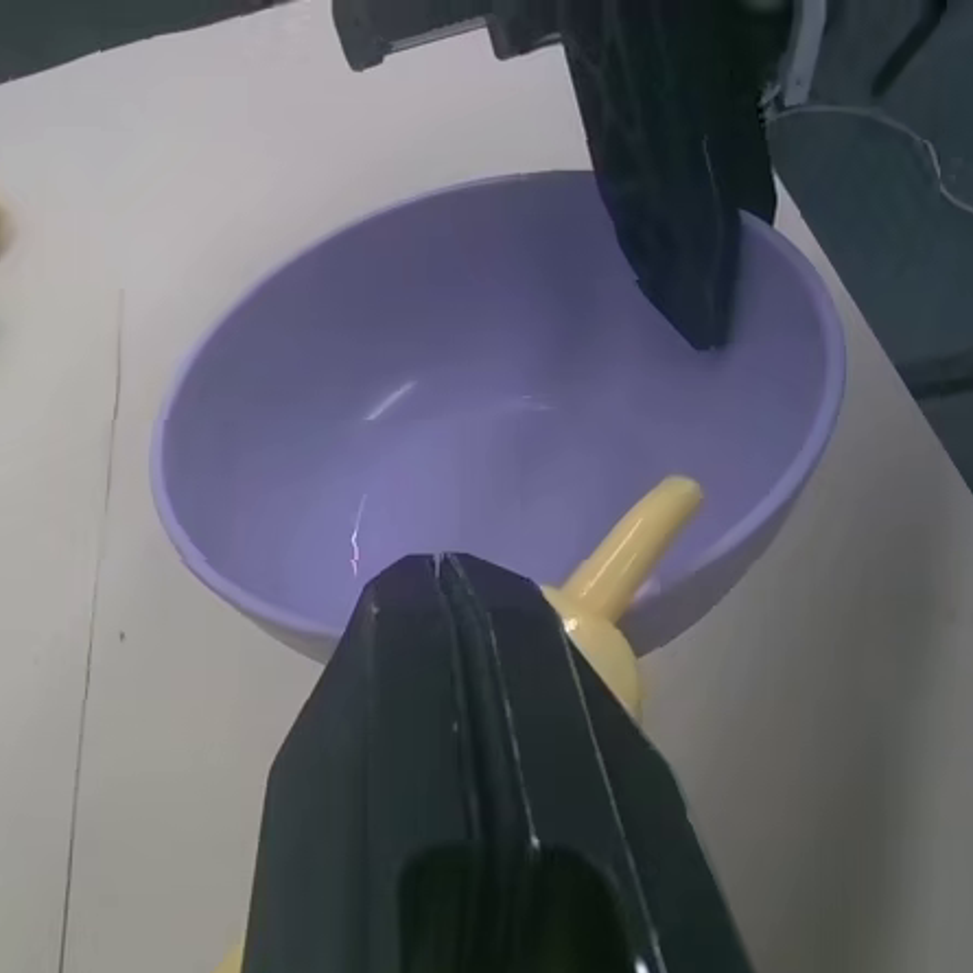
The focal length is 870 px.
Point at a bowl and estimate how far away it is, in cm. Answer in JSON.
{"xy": [460, 377], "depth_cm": 22.8}
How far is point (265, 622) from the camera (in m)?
0.146
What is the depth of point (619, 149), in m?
0.173
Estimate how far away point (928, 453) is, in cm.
30.4
